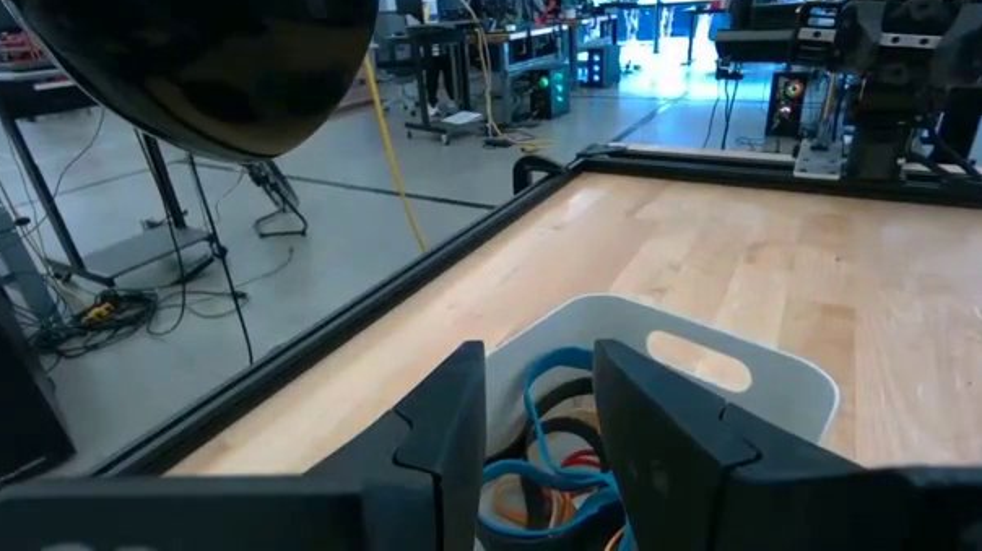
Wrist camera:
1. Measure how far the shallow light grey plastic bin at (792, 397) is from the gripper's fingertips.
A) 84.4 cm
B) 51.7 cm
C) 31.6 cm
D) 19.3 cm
D
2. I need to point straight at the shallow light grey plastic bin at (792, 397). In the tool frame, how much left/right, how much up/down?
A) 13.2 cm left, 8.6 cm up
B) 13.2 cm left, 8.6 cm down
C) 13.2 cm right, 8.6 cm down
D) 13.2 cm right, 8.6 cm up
C
